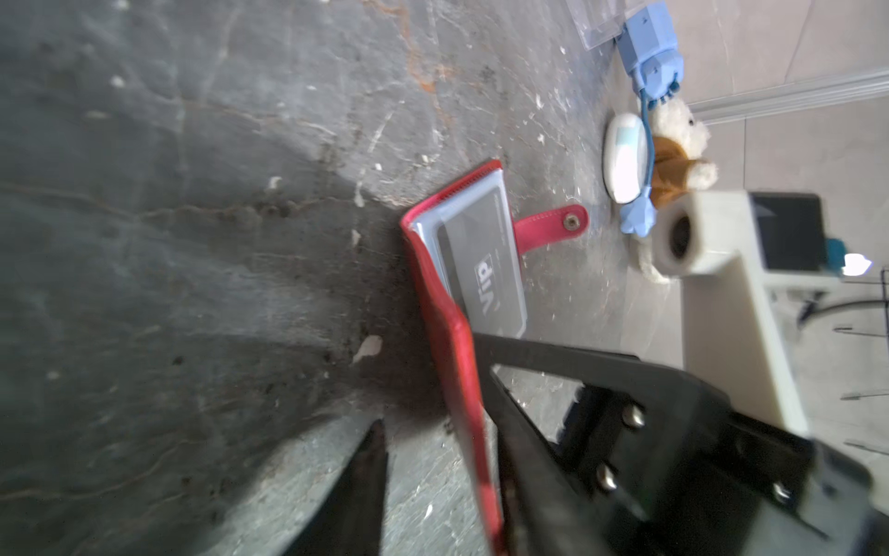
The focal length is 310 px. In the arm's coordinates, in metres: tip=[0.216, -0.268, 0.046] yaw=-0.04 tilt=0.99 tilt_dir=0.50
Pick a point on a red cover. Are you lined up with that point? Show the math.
Red cover: pixel (541, 228)
Going straight down, the gripper lands at: (365, 409)
Error right in the picture ≈ 0.119 m
Error up in the picture ≈ 0.070 m
Picture right, in the arm's axes = (cos(yaw), sin(yaw)) = (cos(-0.04), sin(-0.04)) = (0.999, -0.040)
Picture up, in the arm's axes = (-sin(yaw), cos(yaw)) = (0.040, 0.999)
Move = error right × picture right + error up × picture up = 0.119 × (0.999, -0.040) + 0.070 × (0.040, 0.999) = (0.122, 0.065) m
Goal = tip + move = (0.216, -0.268) + (0.122, 0.065) = (0.338, -0.203) m
Length of the move = √(0.122² + 0.065²) = 0.138 m
Lined up (within 0.02 m)? 0.138 ≥ 0.02, so no
